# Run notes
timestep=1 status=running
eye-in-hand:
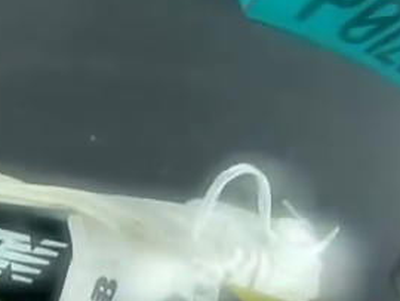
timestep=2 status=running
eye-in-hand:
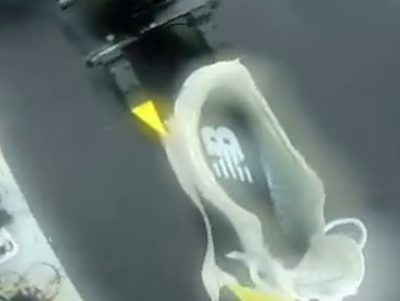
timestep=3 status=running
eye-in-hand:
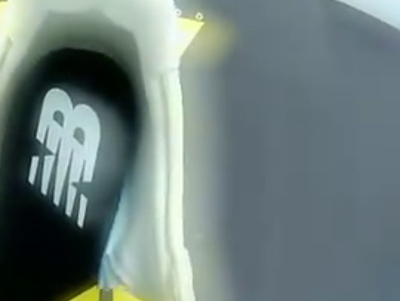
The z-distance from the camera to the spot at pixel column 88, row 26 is 3.6 inches.
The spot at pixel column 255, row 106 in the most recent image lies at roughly 8.3 inches from the camera.
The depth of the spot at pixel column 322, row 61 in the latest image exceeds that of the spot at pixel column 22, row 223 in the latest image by 4.7 inches.
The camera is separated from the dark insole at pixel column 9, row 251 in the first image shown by 5.8 inches.
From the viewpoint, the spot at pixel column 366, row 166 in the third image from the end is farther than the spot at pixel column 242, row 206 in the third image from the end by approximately 3.4 inches.
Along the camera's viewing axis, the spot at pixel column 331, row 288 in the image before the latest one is 8.5 inches out.
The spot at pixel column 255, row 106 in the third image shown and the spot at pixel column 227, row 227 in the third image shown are 3.3 inches apart.
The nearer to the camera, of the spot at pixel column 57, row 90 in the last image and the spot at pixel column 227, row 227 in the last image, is the spot at pixel column 57, row 90 in the last image.
